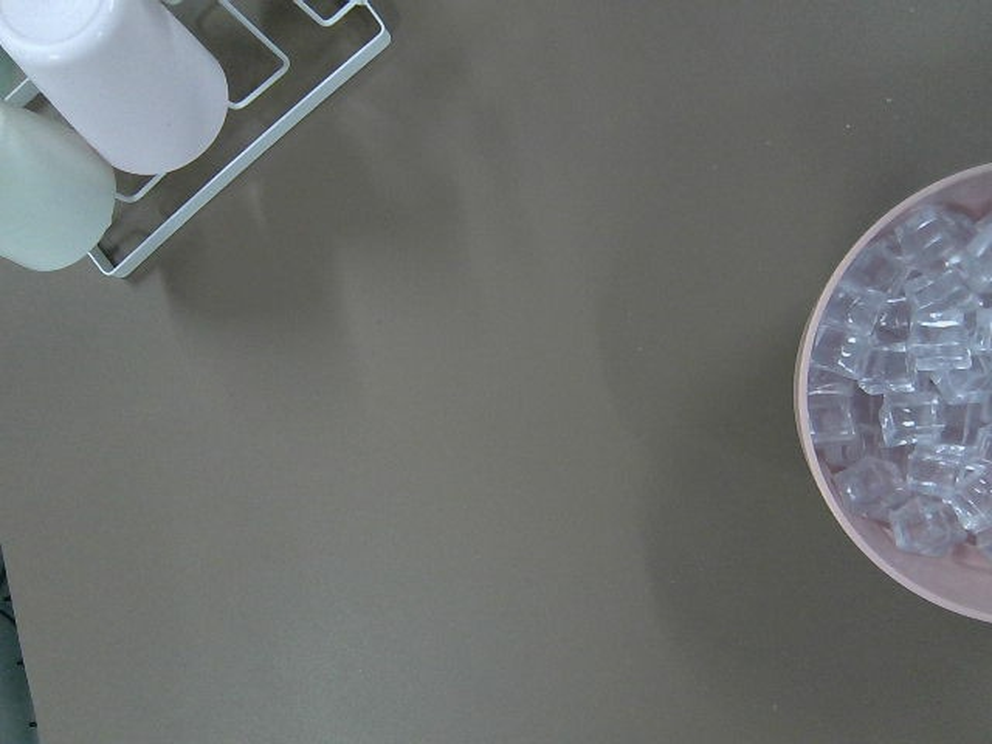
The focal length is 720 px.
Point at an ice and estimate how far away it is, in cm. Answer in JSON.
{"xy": [927, 527], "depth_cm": 35.1}
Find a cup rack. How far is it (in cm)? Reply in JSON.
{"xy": [284, 55], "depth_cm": 41.6}
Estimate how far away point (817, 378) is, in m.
0.332
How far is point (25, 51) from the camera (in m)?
0.285
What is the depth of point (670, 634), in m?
0.420
